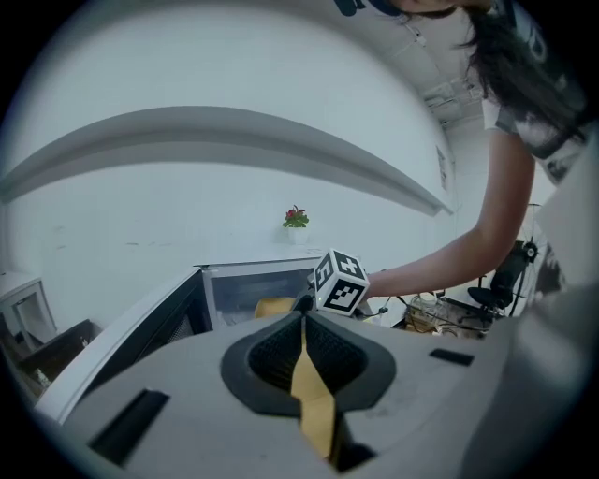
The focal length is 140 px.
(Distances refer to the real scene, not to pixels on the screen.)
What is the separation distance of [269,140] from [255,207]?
0.331m

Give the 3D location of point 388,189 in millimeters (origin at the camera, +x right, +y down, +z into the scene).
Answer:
(690, -403, 973)

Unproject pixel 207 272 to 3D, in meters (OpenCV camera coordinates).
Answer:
(-0.195, 0.067, 0.258)

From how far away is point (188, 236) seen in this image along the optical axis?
19.39 inches

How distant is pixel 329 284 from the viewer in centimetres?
19.2

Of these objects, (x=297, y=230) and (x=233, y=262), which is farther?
(x=297, y=230)

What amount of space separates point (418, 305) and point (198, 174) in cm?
211.8

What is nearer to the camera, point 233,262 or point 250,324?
point 250,324

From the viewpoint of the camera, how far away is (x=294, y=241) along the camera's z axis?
0.564m

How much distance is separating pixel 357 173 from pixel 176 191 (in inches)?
38.50

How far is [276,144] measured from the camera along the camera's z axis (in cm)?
59.6

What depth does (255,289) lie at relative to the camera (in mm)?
582

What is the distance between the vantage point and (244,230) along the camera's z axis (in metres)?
0.585

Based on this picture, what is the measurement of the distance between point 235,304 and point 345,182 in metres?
0.831

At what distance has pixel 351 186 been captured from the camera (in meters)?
0.804

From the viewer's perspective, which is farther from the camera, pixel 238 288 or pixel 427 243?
pixel 427 243

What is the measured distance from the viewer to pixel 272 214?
628 mm
